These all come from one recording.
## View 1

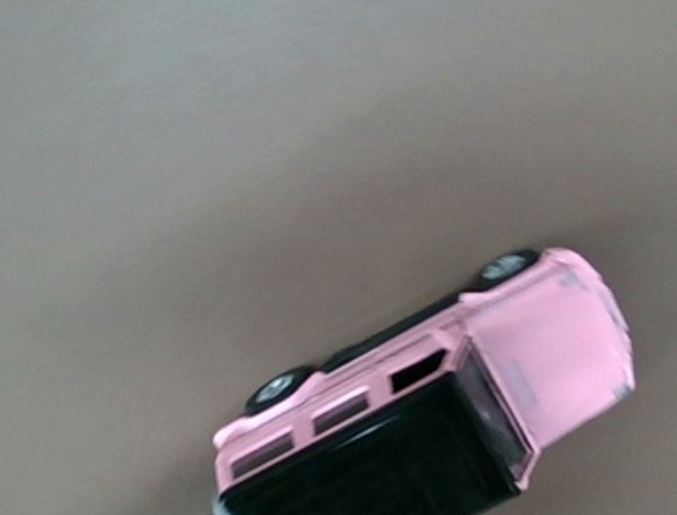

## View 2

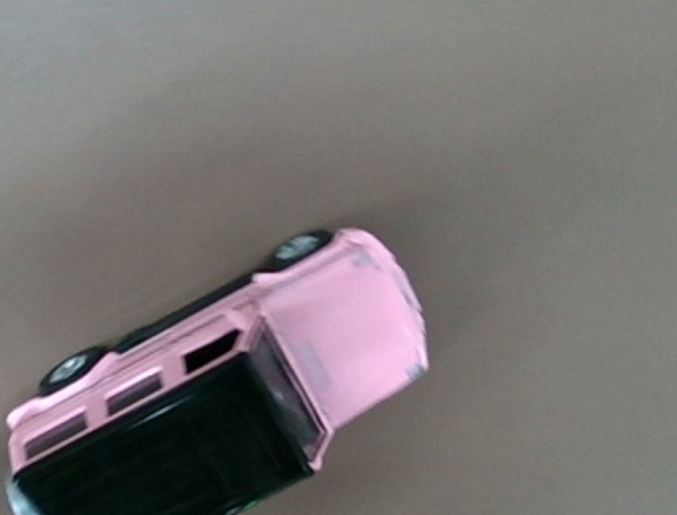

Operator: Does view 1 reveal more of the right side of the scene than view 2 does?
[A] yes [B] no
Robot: [B] no
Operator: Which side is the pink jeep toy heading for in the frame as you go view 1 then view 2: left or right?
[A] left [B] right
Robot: [A] left
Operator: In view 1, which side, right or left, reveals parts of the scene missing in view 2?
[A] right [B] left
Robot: [B] left
